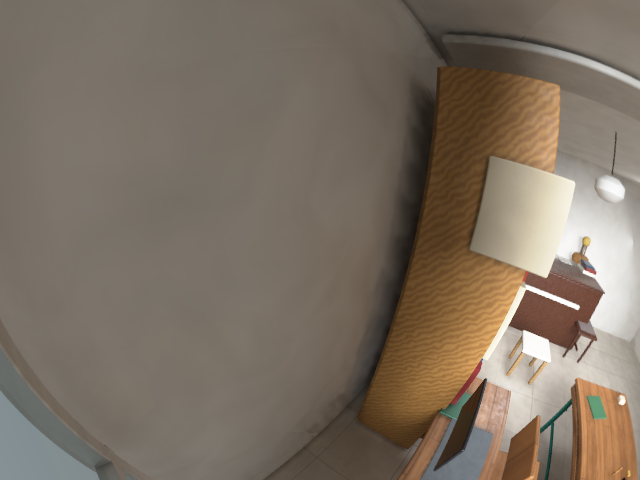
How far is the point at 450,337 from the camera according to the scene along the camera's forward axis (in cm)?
110.4

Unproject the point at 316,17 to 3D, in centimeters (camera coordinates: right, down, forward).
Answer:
(-1.0, -61.9, 48.4)

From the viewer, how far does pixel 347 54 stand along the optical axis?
0.623 m

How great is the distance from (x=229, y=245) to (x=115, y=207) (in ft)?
0.910

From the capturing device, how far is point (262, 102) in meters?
0.486

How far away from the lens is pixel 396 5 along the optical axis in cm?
71.5

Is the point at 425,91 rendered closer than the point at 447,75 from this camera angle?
No

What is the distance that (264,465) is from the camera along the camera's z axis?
110.4 centimetres

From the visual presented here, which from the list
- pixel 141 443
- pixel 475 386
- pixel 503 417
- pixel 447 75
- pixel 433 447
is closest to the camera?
pixel 141 443

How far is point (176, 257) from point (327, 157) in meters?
0.506

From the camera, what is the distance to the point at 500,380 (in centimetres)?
204.3

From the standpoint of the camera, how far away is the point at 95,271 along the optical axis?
313 millimetres

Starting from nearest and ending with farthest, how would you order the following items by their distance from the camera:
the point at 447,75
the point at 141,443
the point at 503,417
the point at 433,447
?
1. the point at 141,443
2. the point at 447,75
3. the point at 433,447
4. the point at 503,417

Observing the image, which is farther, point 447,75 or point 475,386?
point 475,386

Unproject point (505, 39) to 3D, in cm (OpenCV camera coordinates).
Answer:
(98.5, -106.4, 71.3)

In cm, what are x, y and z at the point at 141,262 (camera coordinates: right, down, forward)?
(-34.7, 4.4, 38.8)

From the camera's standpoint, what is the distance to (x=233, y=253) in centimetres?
56.3

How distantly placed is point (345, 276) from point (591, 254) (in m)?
5.223

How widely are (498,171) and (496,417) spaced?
159.5 centimetres

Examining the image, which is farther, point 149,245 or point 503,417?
point 503,417

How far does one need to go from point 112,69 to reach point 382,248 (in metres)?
1.274

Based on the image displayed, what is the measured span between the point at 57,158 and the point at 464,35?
170.8cm

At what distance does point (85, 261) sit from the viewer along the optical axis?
0.294 metres
